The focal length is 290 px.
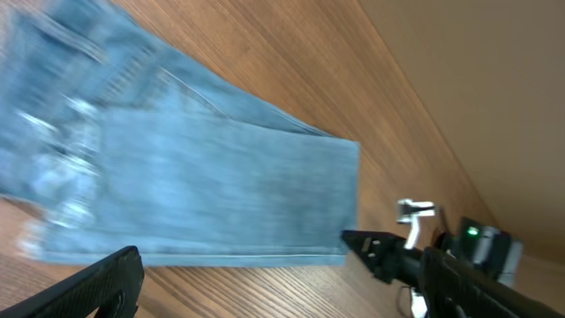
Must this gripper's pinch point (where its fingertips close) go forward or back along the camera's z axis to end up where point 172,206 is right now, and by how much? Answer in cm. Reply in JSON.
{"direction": "forward", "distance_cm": 26.2}

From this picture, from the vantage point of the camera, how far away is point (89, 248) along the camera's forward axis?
12.10 inches

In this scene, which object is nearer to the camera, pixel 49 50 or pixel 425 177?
pixel 49 50

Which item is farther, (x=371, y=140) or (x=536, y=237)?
(x=536, y=237)

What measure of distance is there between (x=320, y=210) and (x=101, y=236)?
12.60 inches

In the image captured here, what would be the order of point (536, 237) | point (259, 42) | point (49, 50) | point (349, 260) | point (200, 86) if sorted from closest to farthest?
point (49, 50), point (200, 86), point (259, 42), point (349, 260), point (536, 237)

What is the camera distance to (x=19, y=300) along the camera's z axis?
0.276 meters

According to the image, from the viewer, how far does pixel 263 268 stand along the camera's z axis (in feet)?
1.397

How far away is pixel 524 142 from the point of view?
2.033 feet

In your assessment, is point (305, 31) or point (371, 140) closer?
point (305, 31)

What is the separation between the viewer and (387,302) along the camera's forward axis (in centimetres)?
58.5

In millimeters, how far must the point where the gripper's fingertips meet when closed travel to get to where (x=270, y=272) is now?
364

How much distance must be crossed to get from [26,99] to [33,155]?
2.20 inches

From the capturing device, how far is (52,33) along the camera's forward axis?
0.297 metres

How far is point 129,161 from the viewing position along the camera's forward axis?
0.332m

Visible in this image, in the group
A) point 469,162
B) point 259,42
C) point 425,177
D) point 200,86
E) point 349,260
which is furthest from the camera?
point 469,162

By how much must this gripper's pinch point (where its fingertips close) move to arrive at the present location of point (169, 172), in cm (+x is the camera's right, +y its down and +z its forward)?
(-14.2, -1.8, 26.2)

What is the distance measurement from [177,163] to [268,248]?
7.25 inches

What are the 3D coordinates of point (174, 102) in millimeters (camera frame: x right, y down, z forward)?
(-138, -72, 364)

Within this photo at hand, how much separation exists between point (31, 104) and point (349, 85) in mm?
468

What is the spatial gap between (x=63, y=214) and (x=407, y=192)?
2.011ft

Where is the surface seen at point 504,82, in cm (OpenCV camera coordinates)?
(42.4, -14.8, 54.2)

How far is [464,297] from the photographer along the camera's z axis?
0.238 feet

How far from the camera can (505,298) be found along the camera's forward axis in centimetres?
6.2

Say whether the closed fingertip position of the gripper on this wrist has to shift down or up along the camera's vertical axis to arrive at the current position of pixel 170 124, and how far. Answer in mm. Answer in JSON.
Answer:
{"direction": "up", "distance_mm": 78}

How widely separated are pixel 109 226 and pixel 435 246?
695 mm

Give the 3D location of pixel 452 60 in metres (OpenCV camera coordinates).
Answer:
(0.336, -0.197, 0.563)
